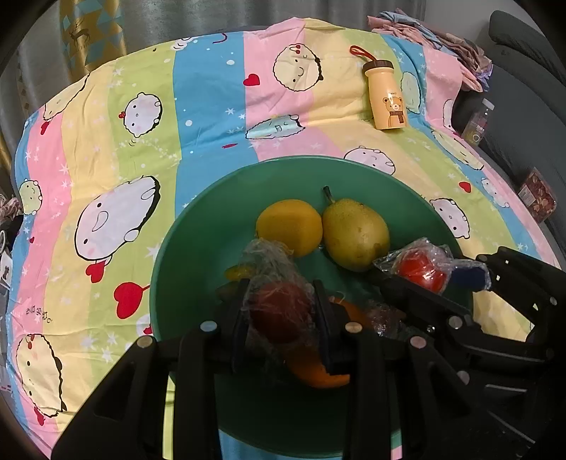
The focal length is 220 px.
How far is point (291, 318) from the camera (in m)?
0.095
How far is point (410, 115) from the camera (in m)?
0.405
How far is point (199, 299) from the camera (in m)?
0.147
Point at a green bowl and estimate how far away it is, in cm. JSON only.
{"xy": [258, 400], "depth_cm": 10.7}
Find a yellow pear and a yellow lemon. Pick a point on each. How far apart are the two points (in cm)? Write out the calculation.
Yellow pear: pixel (354, 232), depth ≈ 16.2 cm
Yellow lemon: pixel (292, 222), depth ≈ 17.5 cm
Offset in the image plane ≈ 4.9 cm
Depth offset = 17.5 − 16.2 = 1.3 cm
Straight-line distance = √(offset in the image plane² + depth offset²) = √(4.9² + 1.3²) = 5.1 cm
